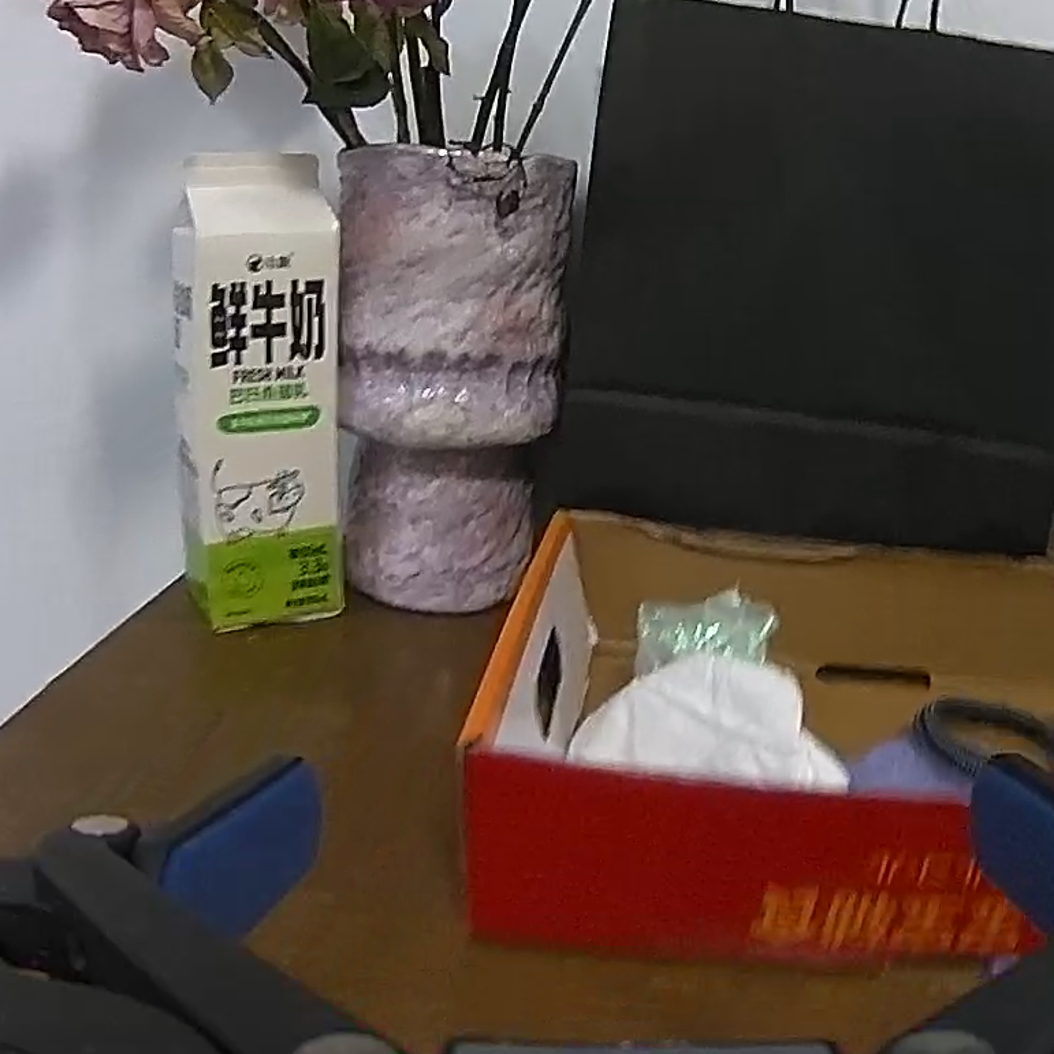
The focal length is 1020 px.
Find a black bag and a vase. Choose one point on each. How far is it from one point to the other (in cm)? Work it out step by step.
Black bag: at (830, 282), depth ≈ 48.1 cm
Vase: at (450, 239), depth ≈ 46.8 cm
Difference in the image plane ≈ 18.3 cm
Depth difference = 48.1 − 46.8 = 1.3 cm
Total distance = √(difference in the image plane² + depth difference²) = √(18.3² + 1.3²) = 18.3 cm
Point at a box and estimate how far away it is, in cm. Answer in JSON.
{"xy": [572, 856], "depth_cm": 28.0}
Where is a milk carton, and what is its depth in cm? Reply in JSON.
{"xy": [253, 239], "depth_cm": 44.0}
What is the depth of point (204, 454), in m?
0.46
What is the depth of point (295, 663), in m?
0.46
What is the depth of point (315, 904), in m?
0.30
